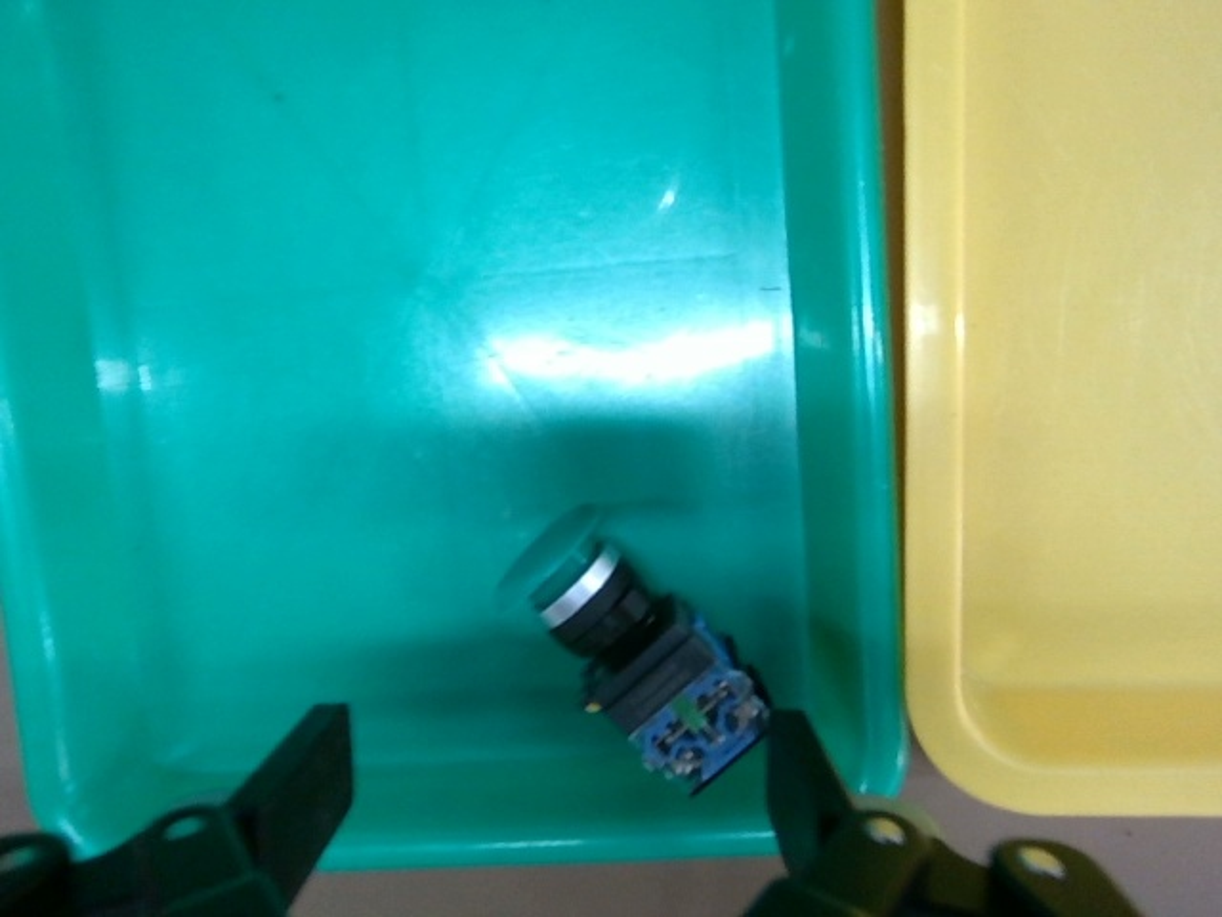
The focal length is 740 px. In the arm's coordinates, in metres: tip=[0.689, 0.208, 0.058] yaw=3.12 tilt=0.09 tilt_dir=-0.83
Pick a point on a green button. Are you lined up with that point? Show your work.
Green button: at (640, 669)
Going straight down, the gripper lands at: (584, 670)
Gap right in the picture ≈ 0.016 m
Gap up in the picture ≈ 0.003 m
Picture right, in the arm's axes = (cos(yaw), sin(yaw)) = (cos(3.12), sin(3.12)) = (-1.000, 0.022)
Picture up, in the arm's axes = (-sin(yaw), cos(yaw)) = (-0.022, -1.000)
Move = gap right × picture right + gap up × picture up = 0.016 × (-1.000, 0.022) + 0.003 × (-0.022, -1.000) = (-0.016, -0.003) m
Goal = tip + move = (0.689, 0.208) + (-0.016, -0.003) = (0.673, 0.205) m
Distance to move = √((-0.016)² + (-0.003)²) = 0.016 m
Lined up (within 0.02 m)? 0.016 < 0.02, so yes
